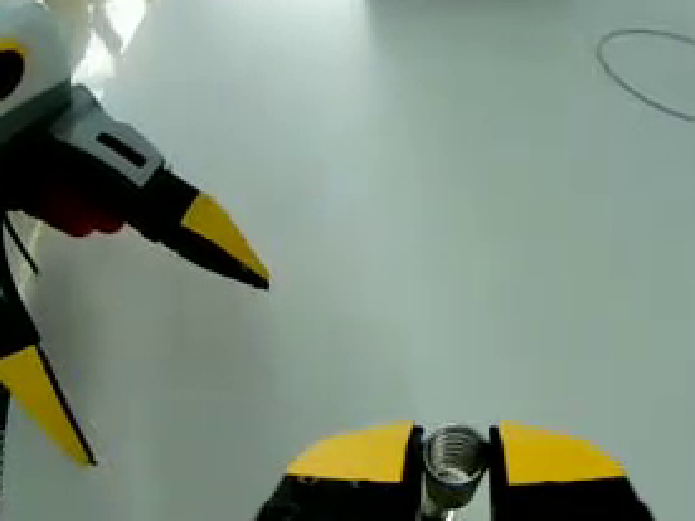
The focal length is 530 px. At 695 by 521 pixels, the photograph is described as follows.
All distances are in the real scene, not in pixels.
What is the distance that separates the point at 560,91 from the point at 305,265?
249 millimetres

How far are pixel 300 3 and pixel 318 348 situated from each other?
36.9 centimetres

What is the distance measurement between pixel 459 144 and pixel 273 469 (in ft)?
0.776

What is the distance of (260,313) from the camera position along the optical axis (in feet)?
0.891

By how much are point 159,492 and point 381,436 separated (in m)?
0.166

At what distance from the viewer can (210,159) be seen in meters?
0.344

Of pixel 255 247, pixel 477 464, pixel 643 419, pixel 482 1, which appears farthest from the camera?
pixel 482 1

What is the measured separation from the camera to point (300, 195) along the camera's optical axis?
32.1 cm

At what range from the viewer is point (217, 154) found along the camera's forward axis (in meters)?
0.346

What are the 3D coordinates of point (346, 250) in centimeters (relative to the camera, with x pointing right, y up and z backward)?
(-0.1, 0.5, -29.4)

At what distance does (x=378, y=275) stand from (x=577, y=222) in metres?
0.125

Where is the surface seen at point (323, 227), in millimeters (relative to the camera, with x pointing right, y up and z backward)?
(-14, 18, -304)

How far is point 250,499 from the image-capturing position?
0.214 m

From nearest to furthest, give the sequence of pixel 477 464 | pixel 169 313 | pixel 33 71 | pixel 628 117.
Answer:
pixel 477 464 < pixel 33 71 < pixel 169 313 < pixel 628 117

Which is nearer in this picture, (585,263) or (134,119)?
(585,263)

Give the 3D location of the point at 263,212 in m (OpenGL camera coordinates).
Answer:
(-0.051, 0.027, -0.314)

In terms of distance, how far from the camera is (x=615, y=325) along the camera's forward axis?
0.827ft

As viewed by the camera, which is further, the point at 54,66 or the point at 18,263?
the point at 18,263

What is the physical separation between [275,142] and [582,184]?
0.680 feet

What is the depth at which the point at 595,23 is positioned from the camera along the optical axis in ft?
1.476

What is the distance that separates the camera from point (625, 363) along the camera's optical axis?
238 mm

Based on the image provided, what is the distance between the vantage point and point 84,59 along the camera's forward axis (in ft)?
5.936

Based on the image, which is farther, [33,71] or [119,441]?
[119,441]
